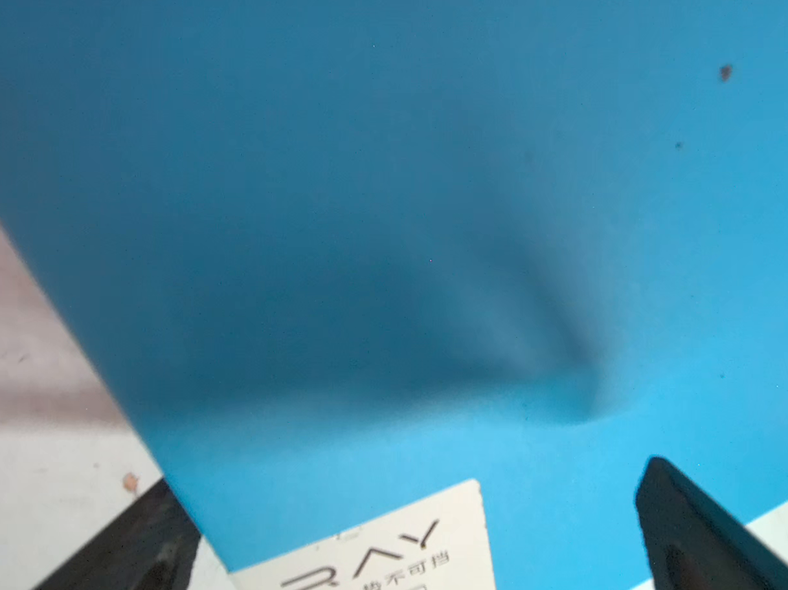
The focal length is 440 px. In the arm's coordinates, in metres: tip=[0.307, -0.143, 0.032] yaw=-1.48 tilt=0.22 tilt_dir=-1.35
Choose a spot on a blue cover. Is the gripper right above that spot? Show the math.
Blue cover: at (641, 291)
Spot straight below the gripper: (406, 474)
Gap right in the picture ~ 0.052 m
Gap up in the picture ~ 0.038 m
Picture right, in the arm's axes = (cos(yaw), sin(yaw)) = (cos(-1.48), sin(-1.48)) = (0.091, -0.996)
Picture up, in the arm's axes = (-sin(yaw), cos(yaw)) = (0.996, 0.091)
Move = gap right * picture right + gap up * picture up = 0.052 * (0.091, -0.996) + 0.038 * (0.996, 0.091) = (0.043, -0.048) m
New position = tip + move = (0.307, -0.143) + (0.043, -0.048) = (0.350, -0.191) m
Length of the move = sqrt(0.043**2 + (-0.048)**2) = 0.064 m
Lined up (within 0.02 m)? 0.064 >= 0.02, so no
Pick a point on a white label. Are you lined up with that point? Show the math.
White label: at (400, 577)
Spot straight below the gripper: (406, 474)
Gap right in the picture ~ -0.002 m
Gap up in the picture ~ -0.035 m
Picture right, in the arm's axes = (cos(yaw), sin(yaw)) = (cos(-1.48), sin(-1.48)) = (0.091, -0.996)
Picture up, in the arm's axes = (-sin(yaw), cos(yaw)) = (0.996, 0.091)
Move = gap right * picture right + gap up * picture up = -0.002 * (0.091, -0.996) + (-0.035) * (0.996, 0.091) = (-0.035, -0.001) m
New position = tip + move = (0.307, -0.143) + (-0.035, -0.001) = (0.272, -0.144) m
Length of the move = sqrt((-0.035)**2 + (-0.001)**2) = 0.035 m
Lined up (within 0.02 m)? 0.035 >= 0.02, so no
